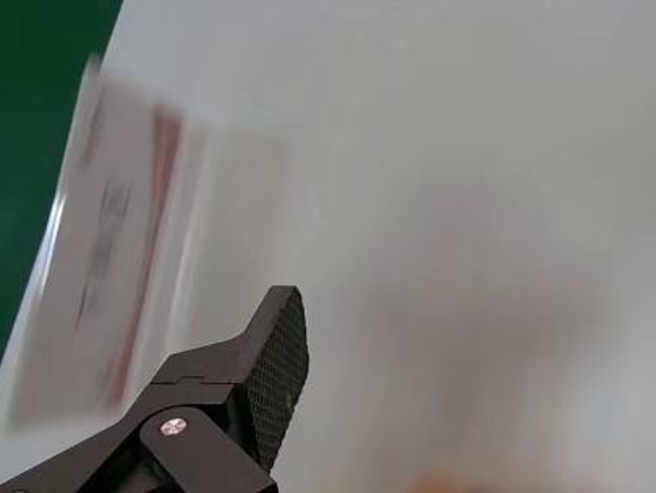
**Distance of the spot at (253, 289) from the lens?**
Approx. 439 millimeters

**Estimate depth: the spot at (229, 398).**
Approx. 121 millimeters

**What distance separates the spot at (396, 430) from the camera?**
Approx. 423 millimeters

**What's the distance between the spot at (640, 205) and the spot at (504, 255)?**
Approx. 91 millimeters

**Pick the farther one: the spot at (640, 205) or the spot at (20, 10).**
The spot at (20, 10)

